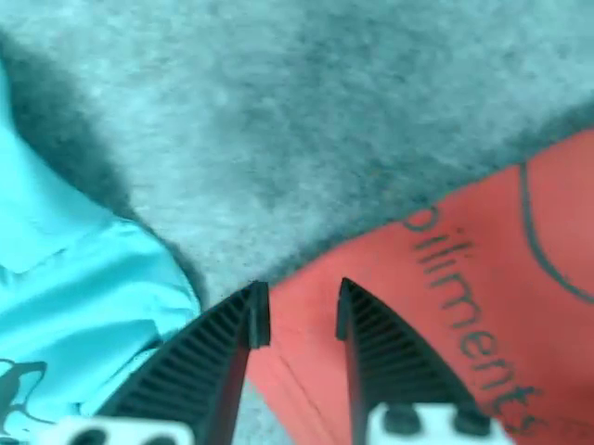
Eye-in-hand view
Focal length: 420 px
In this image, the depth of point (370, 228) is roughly 0.16m.
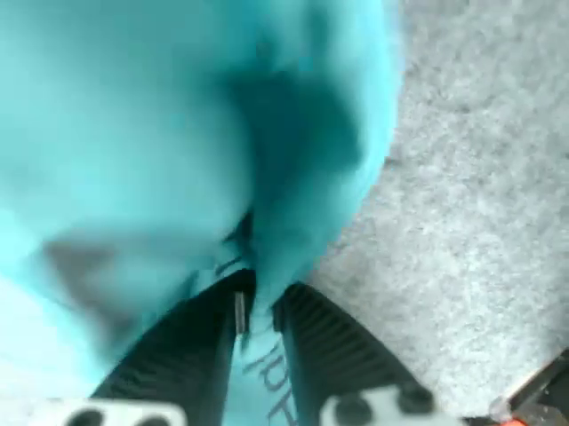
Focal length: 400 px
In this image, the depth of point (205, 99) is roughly 0.14m.
